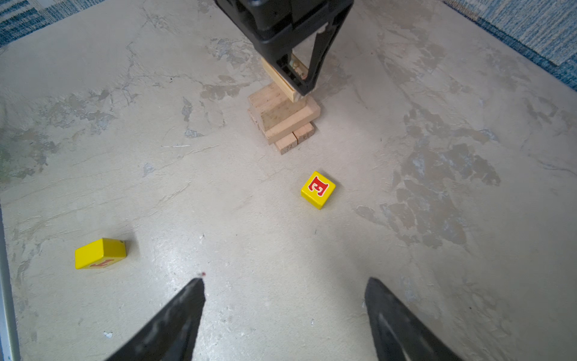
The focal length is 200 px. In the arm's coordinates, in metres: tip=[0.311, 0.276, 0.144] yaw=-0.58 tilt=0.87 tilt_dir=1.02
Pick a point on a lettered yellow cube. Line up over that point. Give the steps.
Lettered yellow cube: at (317, 189)
Going straight down, the gripper lands at: (288, 281)
Error right in the image ≈ 0.034 m
Error up in the image ≈ 0.085 m
Image right, in the arm's axes = (cos(yaw), sin(yaw)) = (cos(-0.58), sin(-0.58)) = (0.836, -0.548)
Image up, in the arm's axes = (-sin(yaw), cos(yaw)) = (0.548, 0.836)
Move = error right × image right + error up × image up = 0.034 × (0.836, -0.548) + 0.085 × (0.548, 0.836) = (0.075, 0.052) m
New position = tip + move = (0.311, 0.276) + (0.075, 0.052) = (0.386, 0.328) m
Distance to move = √(0.075² + 0.052²) = 0.091 m
Already lined up (within 0.02 m)? 0.091 ≥ 0.02, so no
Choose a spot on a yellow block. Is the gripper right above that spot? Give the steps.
Yellow block: at (103, 252)
Going straight down, the gripper lands at: (288, 281)
Error right in the image ≈ -0.184 m
Error up in the image ≈ 0.027 m
Image right, in the arm's axes = (cos(yaw), sin(yaw)) = (cos(-0.58), sin(-0.58)) = (0.836, -0.548)
Image up, in the arm's axes = (-sin(yaw), cos(yaw)) = (0.548, 0.836)
Move = error right × image right + error up × image up = -0.184 × (0.836, -0.548) + 0.027 × (0.548, 0.836) = (-0.139, 0.123) m
New position = tip + move = (0.311, 0.276) + (-0.139, 0.123) = (0.172, 0.399) m
Distance to move = √((-0.139)² + 0.123²) = 0.186 m
Lined up (within 0.02 m)? 0.186 ≥ 0.02, so no
